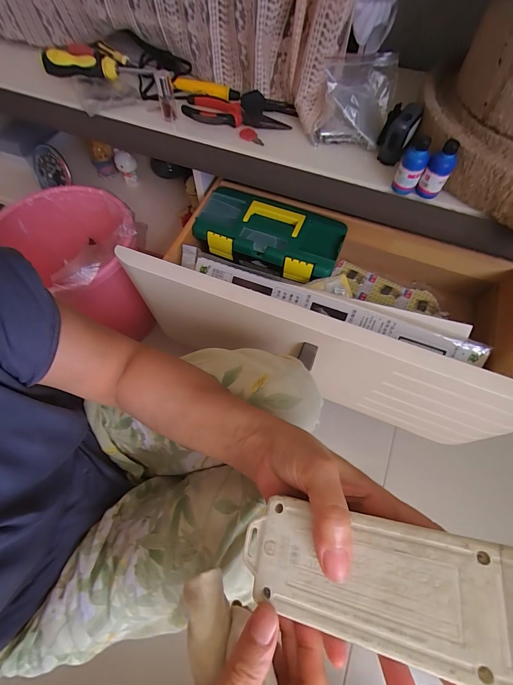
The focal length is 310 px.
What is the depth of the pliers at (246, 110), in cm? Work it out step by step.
Edges: (181, 105), (296, 113)
Actual size parallel to the image plane ≈ 17.0 cm
Size in pixels = sqrt((296 - 181)^2 + (113 - 105)^2) = 115 px
Distance from the camera = focal length * actual size / size in pixels = 310 * 17.0 / 115 = 45.8 cm
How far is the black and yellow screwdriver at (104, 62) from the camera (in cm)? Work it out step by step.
Edges: (41, 59), (152, 68)
Actual size parallel to the image plane ≈ 16.8 cm
Size in pixels = sqrt((152 - 41)^2 + (68 - 59)^2) = 111 px
Distance from the camera = focal length * actual size / size in pixels = 310 * 16.8 / 111 = 46.9 cm
